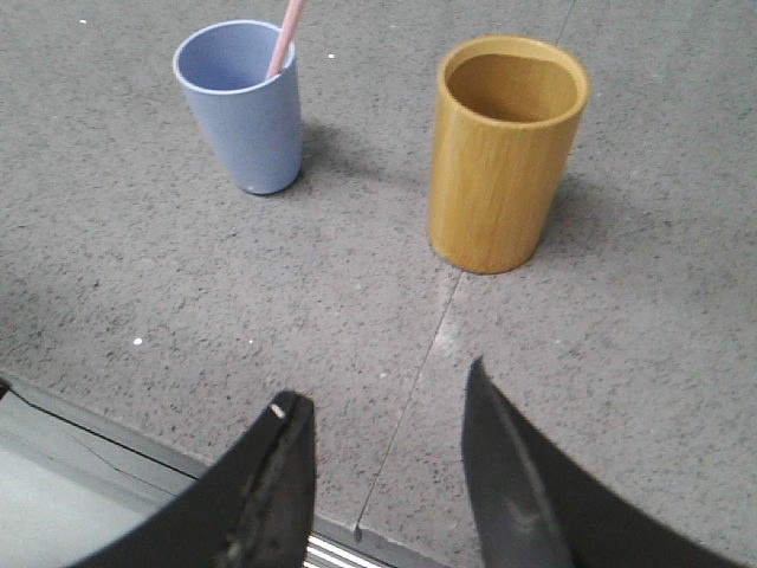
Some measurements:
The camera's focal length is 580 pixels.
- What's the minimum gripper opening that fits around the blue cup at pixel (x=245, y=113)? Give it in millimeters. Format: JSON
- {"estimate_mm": 71}
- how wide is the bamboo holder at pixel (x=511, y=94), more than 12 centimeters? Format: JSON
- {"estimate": false}
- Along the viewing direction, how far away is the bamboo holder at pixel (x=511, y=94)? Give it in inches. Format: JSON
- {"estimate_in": 14.2}
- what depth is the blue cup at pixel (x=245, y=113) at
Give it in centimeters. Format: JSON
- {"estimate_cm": 37.2}
